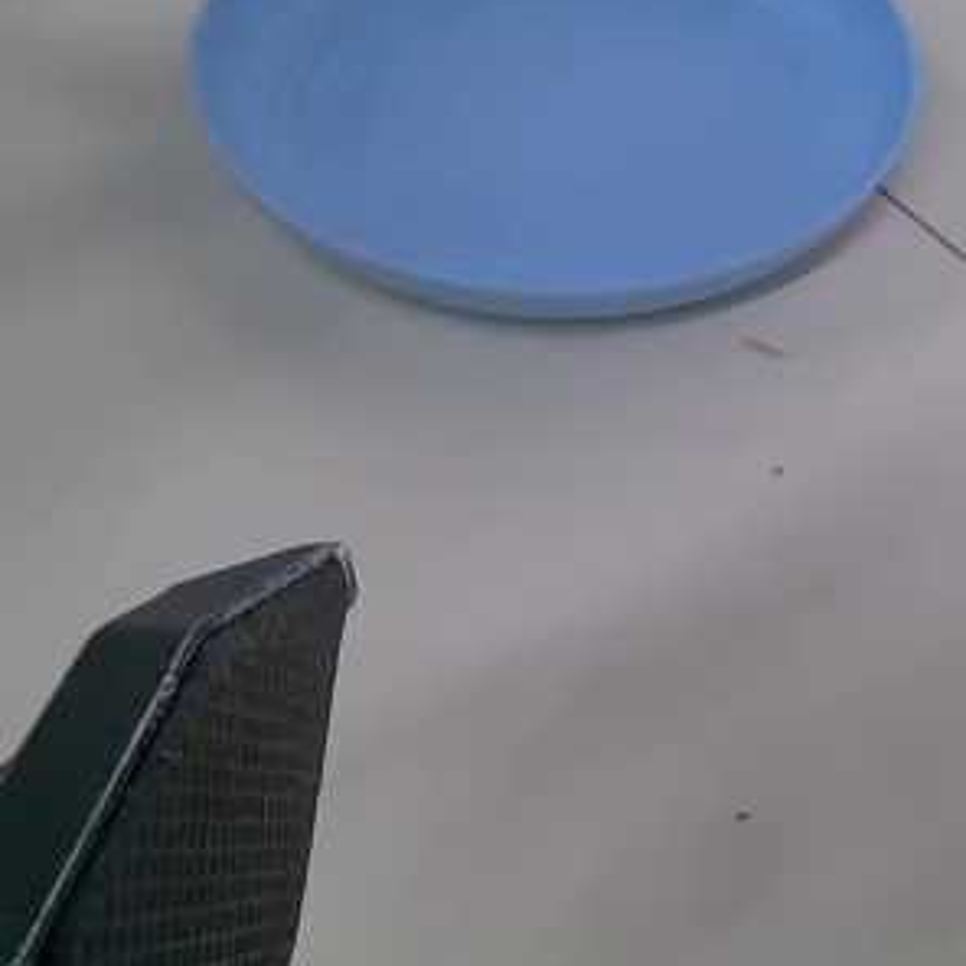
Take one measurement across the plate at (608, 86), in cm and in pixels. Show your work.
Real size ≈ 20.1 cm
Edge pixels: (197, 86), (915, 86)
Size in the image = 915 − 197 = 718 px
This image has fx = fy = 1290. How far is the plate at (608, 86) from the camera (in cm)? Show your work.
Distance from the camera = focal length × real size / size in the image = 1290 × 20.1 / 718 = 36.1 cm
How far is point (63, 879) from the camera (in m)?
0.060
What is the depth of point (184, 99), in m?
0.378
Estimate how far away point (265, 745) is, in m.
0.083
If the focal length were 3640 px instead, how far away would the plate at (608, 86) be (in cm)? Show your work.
Distance from the camera = focal length × real size / size in the image = 3640 × 20.1 / 718 = 101.9 cm
